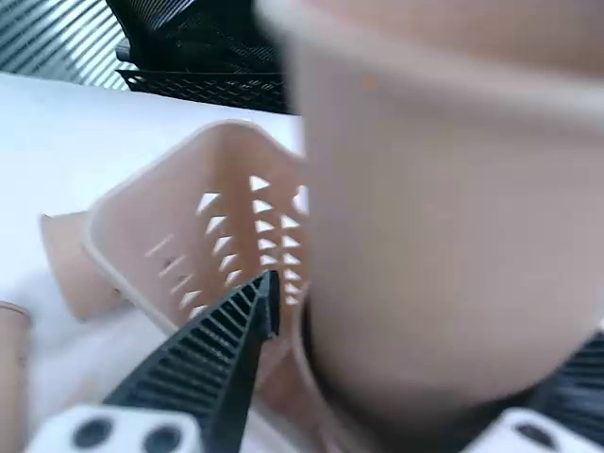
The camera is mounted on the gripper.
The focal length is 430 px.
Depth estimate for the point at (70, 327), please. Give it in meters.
0.297 m
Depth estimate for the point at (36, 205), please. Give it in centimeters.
37.4 cm
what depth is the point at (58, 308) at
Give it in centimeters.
30.7 cm
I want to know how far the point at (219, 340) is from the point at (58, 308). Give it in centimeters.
25.8 cm
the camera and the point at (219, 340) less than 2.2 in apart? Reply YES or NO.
NO
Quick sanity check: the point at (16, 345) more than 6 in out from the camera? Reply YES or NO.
YES
